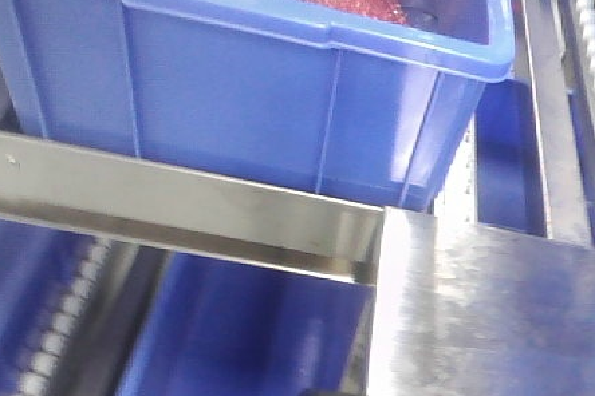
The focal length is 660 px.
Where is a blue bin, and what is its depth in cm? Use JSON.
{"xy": [271, 88], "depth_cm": 44.7}
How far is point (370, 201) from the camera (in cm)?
53.7
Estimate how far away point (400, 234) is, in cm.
50.0
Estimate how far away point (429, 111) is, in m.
0.453
